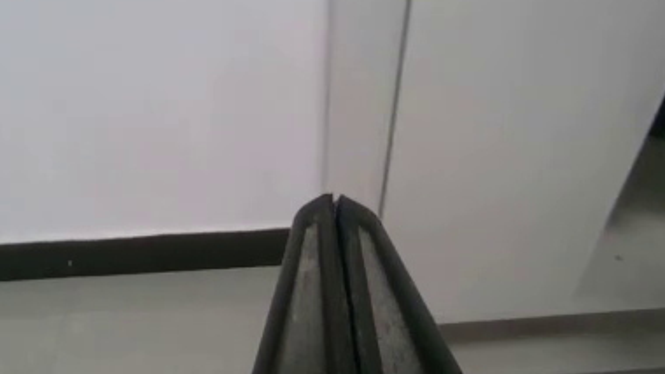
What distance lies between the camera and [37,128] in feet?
2.131

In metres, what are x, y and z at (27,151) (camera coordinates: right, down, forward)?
(-0.370, -0.044, 0.660)

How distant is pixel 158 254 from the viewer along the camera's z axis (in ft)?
2.507

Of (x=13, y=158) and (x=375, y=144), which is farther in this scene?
(x=13, y=158)

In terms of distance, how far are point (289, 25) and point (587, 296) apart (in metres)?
0.458

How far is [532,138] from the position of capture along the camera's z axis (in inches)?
19.29

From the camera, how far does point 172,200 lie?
0.736m

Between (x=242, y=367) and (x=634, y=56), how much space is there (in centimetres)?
52.2

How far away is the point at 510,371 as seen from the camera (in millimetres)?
711

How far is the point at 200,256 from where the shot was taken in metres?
0.781

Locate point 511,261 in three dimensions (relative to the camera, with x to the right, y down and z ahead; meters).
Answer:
(0.176, 0.075, 0.573)

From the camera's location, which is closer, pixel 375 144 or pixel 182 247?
pixel 375 144

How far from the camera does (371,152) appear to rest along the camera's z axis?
0.493m

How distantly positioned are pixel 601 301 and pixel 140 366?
552mm

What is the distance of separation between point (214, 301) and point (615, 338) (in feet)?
1.778

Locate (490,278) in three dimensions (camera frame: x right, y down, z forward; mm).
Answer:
(158, 94, 581)

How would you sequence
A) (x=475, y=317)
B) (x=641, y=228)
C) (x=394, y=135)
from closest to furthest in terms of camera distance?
1. (x=394, y=135)
2. (x=475, y=317)
3. (x=641, y=228)

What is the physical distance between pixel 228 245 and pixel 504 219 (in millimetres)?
395

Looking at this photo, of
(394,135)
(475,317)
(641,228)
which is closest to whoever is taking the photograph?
(394,135)

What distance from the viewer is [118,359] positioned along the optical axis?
2.206 feet

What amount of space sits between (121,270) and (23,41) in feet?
1.056

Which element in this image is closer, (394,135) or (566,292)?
(394,135)

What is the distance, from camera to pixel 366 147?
501 millimetres
